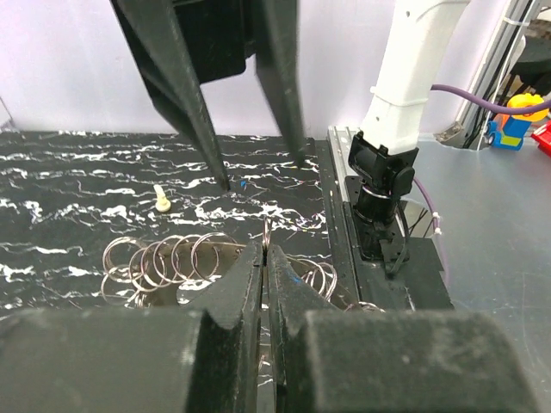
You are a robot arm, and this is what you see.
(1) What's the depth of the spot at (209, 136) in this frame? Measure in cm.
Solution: About 15 cm.
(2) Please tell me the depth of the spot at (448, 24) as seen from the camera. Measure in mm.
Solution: About 345 mm.
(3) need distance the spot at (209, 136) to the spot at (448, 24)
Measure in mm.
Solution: About 327 mm.
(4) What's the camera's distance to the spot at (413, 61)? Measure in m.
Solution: About 0.37 m.
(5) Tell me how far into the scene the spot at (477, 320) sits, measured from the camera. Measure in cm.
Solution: About 3 cm.
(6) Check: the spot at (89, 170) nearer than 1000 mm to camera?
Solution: Yep.
